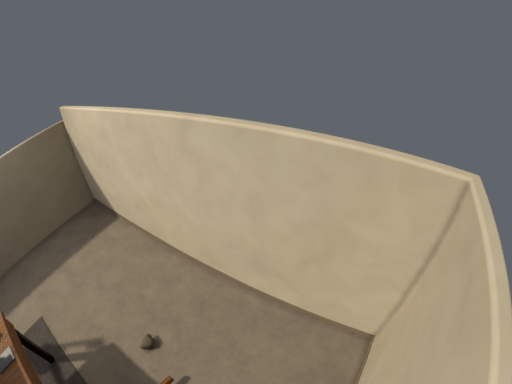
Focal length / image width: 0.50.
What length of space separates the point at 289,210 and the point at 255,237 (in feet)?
1.385

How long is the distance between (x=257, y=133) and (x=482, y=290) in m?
1.153

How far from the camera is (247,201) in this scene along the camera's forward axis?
5.206 ft

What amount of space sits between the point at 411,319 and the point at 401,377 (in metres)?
0.340

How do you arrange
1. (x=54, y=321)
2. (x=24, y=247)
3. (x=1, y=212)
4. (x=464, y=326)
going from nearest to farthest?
(x=464, y=326)
(x=54, y=321)
(x=1, y=212)
(x=24, y=247)

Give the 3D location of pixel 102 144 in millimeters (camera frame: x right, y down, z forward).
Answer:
(-1608, -498, 2312)

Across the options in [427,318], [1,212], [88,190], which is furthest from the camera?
[88,190]

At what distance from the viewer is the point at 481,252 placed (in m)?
0.547

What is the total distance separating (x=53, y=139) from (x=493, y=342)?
165.30 inches

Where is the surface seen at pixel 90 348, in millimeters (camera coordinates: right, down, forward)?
(-1523, 1440, 1690)

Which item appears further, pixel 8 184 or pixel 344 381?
pixel 8 184

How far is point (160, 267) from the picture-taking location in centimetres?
250.8

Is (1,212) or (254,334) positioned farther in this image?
(1,212)

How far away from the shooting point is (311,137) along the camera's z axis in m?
1.127

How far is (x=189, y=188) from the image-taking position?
184.9cm

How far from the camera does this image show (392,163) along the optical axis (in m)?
0.973

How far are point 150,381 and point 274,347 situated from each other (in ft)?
3.481

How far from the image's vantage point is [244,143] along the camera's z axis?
4.407 ft

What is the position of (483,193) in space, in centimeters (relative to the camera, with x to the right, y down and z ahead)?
(88.4, 0.6, 71.4)

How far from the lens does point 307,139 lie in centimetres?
113.7

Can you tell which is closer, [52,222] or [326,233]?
[326,233]

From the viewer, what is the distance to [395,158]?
957mm

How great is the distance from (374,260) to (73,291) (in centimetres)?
293.5
